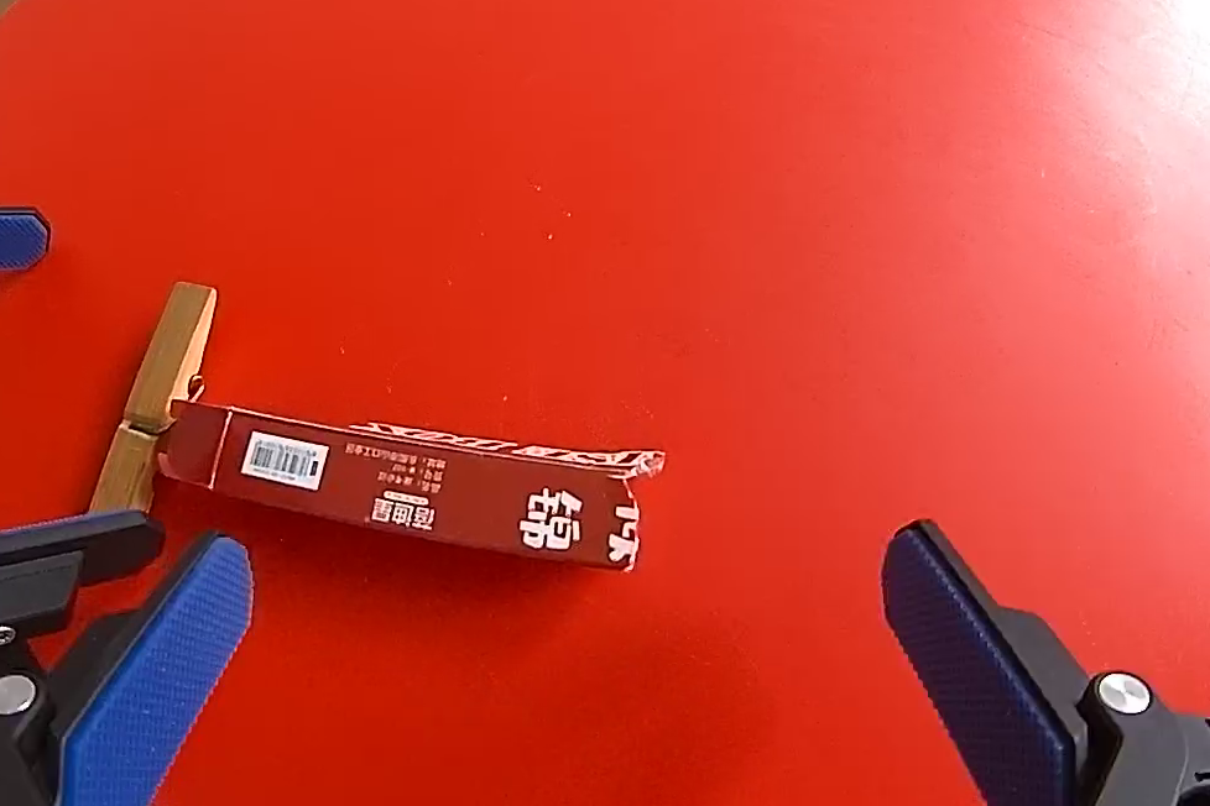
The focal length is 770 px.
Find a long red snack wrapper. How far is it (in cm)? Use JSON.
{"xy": [558, 504], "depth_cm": 12.2}
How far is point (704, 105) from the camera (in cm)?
18.1
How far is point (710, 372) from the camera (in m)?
0.147
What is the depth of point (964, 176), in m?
0.166
